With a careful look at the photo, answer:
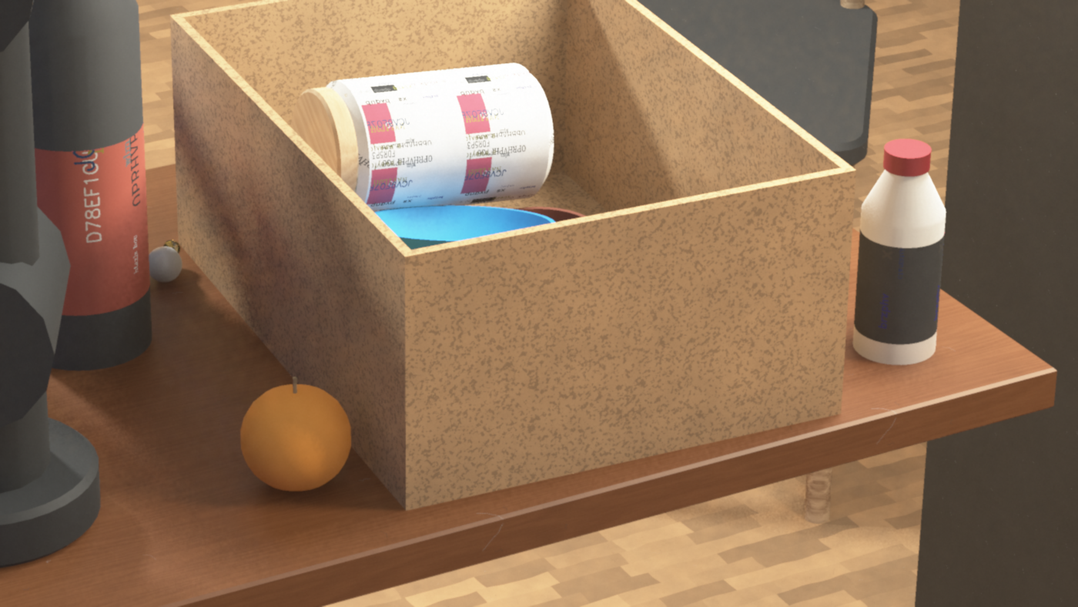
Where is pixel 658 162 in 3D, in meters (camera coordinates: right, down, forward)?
(0.082, -0.096, 2.346)

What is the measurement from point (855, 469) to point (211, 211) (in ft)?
5.686

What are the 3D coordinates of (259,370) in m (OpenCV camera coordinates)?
(-0.181, 0.043, 2.224)

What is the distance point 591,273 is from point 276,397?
8.01 inches

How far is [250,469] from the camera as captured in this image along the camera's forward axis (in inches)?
83.07

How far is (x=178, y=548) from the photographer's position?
6.648 feet

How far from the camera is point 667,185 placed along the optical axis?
92.16 inches

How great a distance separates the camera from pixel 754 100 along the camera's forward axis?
7.215 ft

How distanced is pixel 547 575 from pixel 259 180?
1.559 meters

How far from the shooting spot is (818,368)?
2160mm

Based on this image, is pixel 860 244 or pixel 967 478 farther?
pixel 967 478

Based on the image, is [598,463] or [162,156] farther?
[162,156]

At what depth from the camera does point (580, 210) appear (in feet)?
8.000

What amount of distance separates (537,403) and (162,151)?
2657mm

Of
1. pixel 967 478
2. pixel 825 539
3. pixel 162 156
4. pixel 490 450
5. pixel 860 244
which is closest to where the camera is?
pixel 490 450

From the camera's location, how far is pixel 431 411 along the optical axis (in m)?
2.046

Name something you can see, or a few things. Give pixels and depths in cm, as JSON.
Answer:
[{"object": "bulb", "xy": [165, 262], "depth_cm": 232.1}, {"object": "jar", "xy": [433, 135], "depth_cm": 220.1}]

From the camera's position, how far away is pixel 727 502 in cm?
385.2
